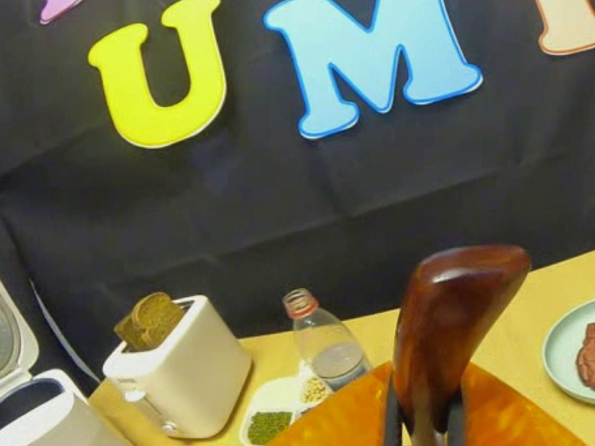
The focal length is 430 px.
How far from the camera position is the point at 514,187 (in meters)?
0.693

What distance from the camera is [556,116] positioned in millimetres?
631

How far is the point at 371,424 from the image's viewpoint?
0.336ft

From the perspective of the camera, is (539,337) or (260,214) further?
(260,214)

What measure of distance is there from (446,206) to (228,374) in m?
0.512

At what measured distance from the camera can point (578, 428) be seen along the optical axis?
31.2 cm

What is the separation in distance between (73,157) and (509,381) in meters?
0.978

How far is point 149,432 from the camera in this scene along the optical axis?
0.605 m

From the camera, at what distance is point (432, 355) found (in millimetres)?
97

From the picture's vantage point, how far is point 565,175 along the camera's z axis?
655mm

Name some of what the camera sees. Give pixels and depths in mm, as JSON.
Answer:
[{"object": "wooden spoon", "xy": [445, 335], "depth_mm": 93}]

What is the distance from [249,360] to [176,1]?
800 mm

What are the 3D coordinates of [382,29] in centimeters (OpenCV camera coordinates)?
(13.9, -40.1, 68.2)

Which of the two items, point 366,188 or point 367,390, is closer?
point 367,390

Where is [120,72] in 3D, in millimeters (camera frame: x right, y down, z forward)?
(-408, -345, 804)

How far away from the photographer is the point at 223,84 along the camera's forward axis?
2.575ft

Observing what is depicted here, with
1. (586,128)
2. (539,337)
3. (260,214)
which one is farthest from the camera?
(260,214)

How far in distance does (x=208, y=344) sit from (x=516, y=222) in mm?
596
